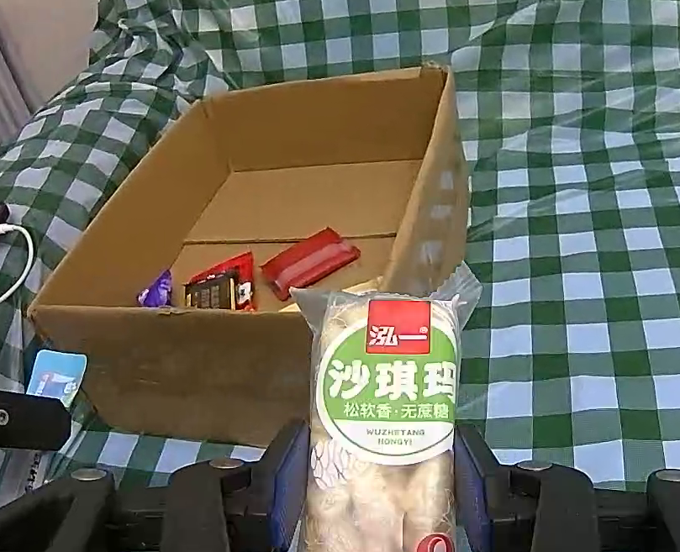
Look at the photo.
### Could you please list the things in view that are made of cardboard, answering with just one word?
Box

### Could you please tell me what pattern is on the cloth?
The cloth has a green and white checked pattern.

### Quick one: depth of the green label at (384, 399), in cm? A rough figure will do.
15 centimeters

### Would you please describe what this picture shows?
A gripper holds a clear snack package with a green and white label in front of an open cardboard box containing a few small wrapped items, all on a checked cloth.

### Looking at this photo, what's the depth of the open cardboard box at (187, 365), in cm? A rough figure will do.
42 centimeters

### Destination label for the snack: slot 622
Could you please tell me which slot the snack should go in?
Slot 622

